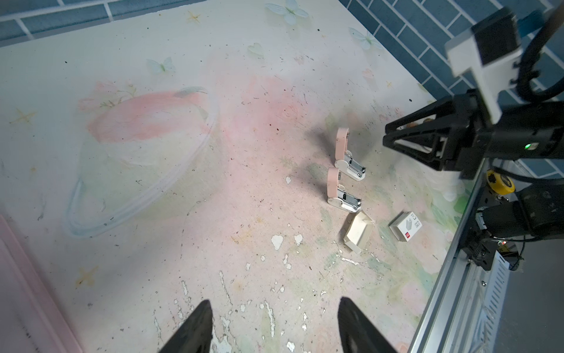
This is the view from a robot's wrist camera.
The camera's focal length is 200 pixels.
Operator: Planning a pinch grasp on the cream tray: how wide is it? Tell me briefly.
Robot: 3.9 centimeters, roughly.
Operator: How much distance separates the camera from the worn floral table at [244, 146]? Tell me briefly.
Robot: Estimated at 33.7 centimeters.
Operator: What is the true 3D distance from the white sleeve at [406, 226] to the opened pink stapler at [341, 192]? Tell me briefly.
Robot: Approximately 14.1 centimeters.
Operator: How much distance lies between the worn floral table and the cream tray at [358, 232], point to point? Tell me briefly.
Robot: Around 23.6 centimeters, point to point.
